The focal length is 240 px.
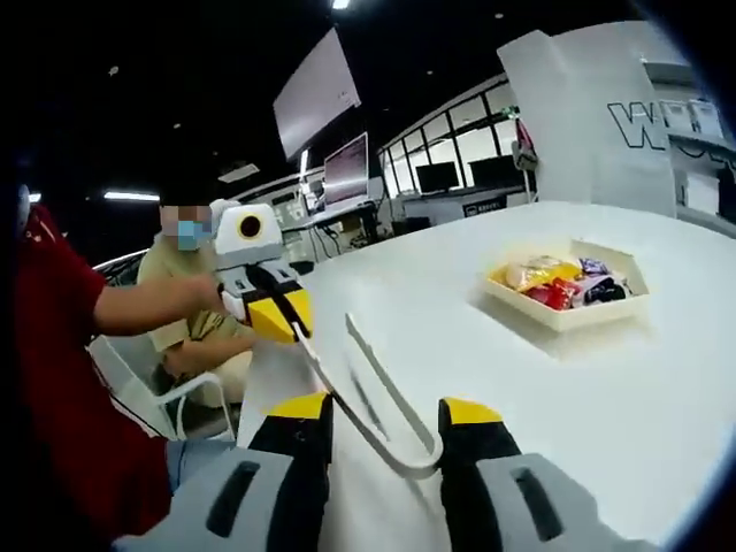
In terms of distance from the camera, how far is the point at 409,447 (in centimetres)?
12.4

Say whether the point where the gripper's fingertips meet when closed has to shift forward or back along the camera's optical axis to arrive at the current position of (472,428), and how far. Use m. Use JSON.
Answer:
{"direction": "back", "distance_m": 0.052}

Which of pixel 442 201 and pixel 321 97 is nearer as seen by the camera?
pixel 321 97

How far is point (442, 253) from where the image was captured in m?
0.48

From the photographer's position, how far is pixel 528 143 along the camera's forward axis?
1.87m

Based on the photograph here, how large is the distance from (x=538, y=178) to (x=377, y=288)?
2617 millimetres

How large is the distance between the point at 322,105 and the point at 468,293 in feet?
2.55

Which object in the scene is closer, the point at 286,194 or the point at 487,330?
the point at 487,330

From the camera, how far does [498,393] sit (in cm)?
14.4

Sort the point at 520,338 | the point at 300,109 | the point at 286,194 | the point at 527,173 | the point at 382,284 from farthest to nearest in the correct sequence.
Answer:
the point at 286,194 → the point at 527,173 → the point at 300,109 → the point at 382,284 → the point at 520,338

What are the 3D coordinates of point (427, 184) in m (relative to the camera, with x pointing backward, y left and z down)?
(-2.729, -0.545, -1.251)

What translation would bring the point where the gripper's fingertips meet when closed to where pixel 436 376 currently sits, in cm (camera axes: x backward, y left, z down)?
(-5.2, -3.1, 1.5)

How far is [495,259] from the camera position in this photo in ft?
1.24

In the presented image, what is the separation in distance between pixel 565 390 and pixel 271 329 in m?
0.21

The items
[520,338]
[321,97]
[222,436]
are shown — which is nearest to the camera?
[520,338]

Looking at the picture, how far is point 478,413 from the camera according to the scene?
8.4 cm

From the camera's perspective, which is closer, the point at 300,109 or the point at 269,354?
the point at 269,354

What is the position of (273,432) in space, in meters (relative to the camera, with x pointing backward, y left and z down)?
(-0.065, 0.037, 0.049)

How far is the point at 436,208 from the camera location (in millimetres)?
2416

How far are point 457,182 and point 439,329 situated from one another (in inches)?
119.28

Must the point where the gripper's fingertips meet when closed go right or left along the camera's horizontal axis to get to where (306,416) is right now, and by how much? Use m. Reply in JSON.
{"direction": "left", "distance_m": 0.040}

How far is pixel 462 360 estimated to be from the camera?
18.8 centimetres

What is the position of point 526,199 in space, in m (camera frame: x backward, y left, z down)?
(-2.195, -1.570, -0.963)

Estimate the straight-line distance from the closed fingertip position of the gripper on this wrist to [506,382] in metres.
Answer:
0.08

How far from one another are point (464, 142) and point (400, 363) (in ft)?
14.69

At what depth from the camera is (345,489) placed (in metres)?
0.10

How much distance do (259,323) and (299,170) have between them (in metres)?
6.22
